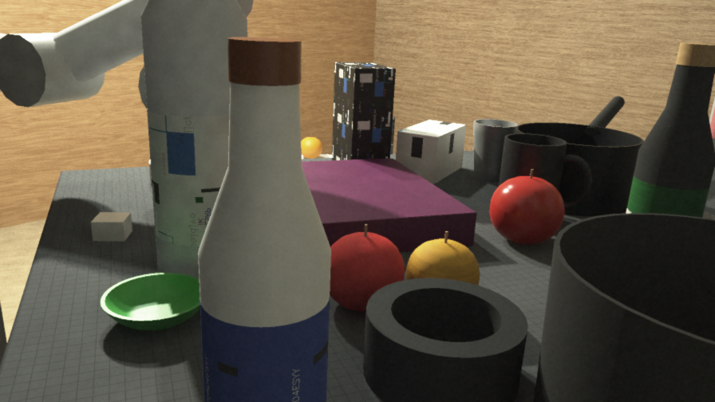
camera to the spot at <175, 301> distance pls
In inches, please. Digits only.
19.4
If I'm looking through this camera, how far away is the box near <362, 111>, in inches? Digits only.
33.1
Could you check which is nearer to the camera, the spot at <392, 378> or the cup near <490, 147>?
spot at <392, 378>
Estimate the camera's range to the spot at <199, 85>. In inches, please. Digits only.
18.7
The spot at <528, 311> or the spot at <397, 181>: which one is nearer the camera?
spot at <528, 311>
Which one is closer to the lens, the spot at <593, 341> or the spot at <23, 96>, in this image?
spot at <593, 341>
Kindly provide the distance between the cup near <490, 147> and the box near <362, 111>. In inches, please. Digits only.
8.1
